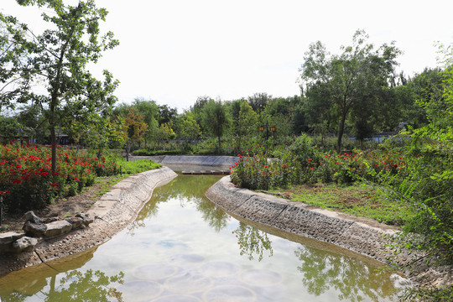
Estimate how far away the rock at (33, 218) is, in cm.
576.6
